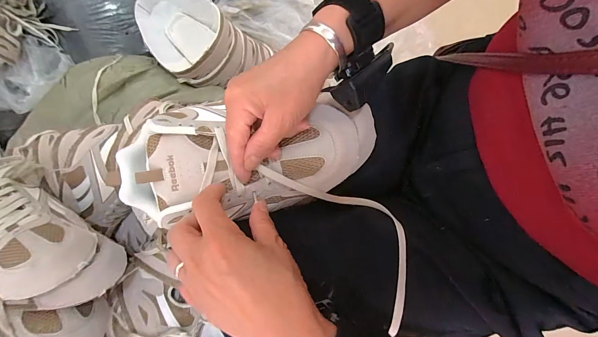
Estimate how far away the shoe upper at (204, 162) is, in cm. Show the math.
Endpoints: (121, 178), (376, 138)
Actual span ~ 27.1 cm
Apparent span = sqrt((376 - 121)**2 + (178 - 138)**2) = 258 px
Focal length ~ 280 px
Distance from the camera = focal length * actual span / apparent span = 280 * 27.1 / 258 = 29.4 cm
